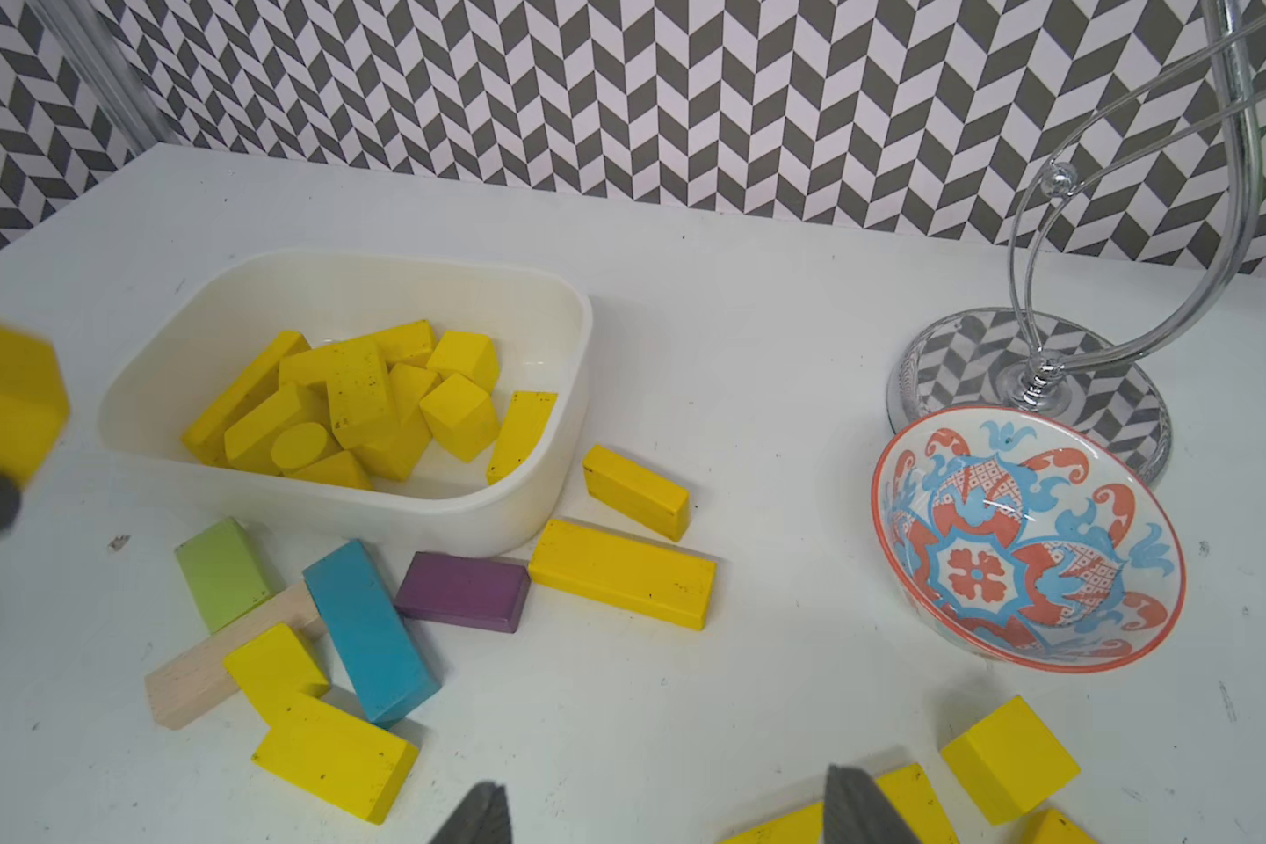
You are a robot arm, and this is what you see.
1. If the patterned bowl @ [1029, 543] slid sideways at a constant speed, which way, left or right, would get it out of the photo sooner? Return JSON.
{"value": "right"}
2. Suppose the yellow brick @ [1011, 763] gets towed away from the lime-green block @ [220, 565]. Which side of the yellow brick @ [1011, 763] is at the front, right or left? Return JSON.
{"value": "right"}
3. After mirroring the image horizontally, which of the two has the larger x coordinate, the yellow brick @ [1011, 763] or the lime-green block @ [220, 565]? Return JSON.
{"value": "the lime-green block"}
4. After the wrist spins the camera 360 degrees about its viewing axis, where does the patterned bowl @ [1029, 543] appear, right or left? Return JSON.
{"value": "right"}
